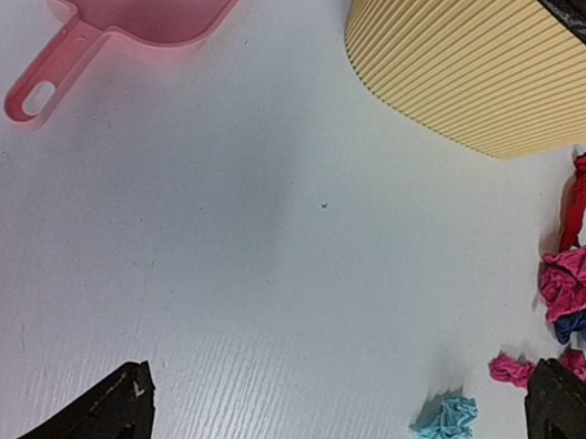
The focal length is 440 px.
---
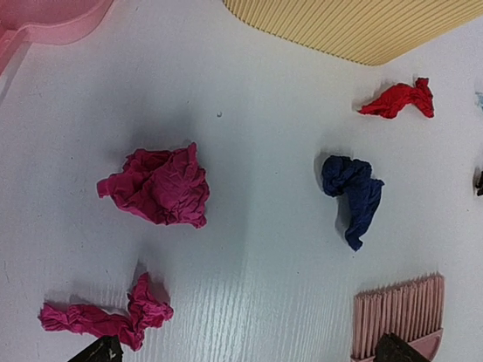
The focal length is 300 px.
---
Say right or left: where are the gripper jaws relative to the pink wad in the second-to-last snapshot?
left
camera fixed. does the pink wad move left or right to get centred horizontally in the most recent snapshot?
right
